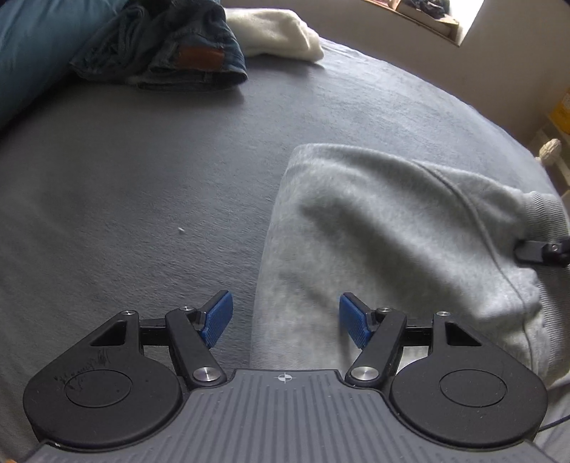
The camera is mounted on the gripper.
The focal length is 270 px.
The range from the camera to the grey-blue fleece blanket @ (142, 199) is 22.9 centimeters.
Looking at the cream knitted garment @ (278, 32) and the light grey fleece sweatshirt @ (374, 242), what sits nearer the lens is the light grey fleece sweatshirt.
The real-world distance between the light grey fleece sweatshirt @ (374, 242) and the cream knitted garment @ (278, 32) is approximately 45.5 centimeters.
